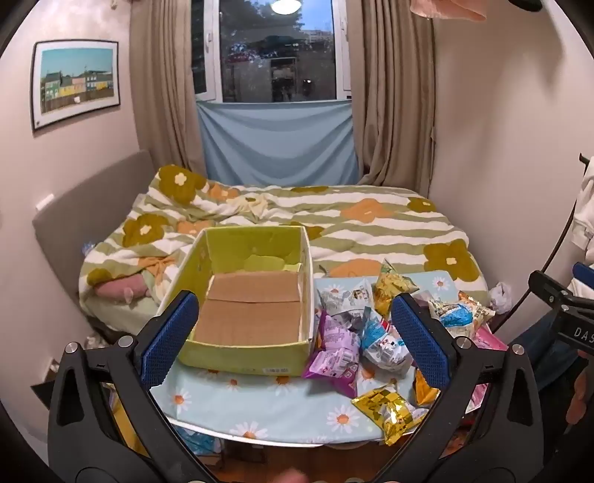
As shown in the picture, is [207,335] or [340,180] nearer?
[207,335]

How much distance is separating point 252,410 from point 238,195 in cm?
123.3

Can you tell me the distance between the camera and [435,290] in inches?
19.80

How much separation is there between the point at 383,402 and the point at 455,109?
154.6 centimetres

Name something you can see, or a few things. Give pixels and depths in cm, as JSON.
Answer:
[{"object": "empty yellow-green cardboard box", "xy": [252, 297], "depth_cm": 51.0}, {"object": "gold packet", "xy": [390, 412], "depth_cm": 24.6}, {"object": "purple packet", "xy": [336, 352], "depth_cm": 32.0}, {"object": "flowered striped duvet", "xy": [334, 222], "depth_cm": 114.5}, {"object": "daisy-print cloth", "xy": [259, 412], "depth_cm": 29.2}]

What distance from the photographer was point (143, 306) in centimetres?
73.3

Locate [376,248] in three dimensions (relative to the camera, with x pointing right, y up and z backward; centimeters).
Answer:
(34.8, -7.2, -96.6)

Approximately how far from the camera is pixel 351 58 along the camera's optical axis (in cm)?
114.9

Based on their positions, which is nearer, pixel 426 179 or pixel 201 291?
pixel 201 291

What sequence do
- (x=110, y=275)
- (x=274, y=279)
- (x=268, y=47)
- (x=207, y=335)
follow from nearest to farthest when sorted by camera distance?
(x=207, y=335)
(x=274, y=279)
(x=110, y=275)
(x=268, y=47)

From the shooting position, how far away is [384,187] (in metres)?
1.506

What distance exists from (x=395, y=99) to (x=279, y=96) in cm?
82.9

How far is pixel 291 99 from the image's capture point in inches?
58.98

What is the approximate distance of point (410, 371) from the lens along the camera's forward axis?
0.333 m

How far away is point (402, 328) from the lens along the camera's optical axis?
0.099 metres

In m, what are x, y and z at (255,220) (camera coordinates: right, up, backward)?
(-0.221, 0.063, -1.211)

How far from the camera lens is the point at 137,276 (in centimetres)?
75.5

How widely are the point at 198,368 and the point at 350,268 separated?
2.147ft
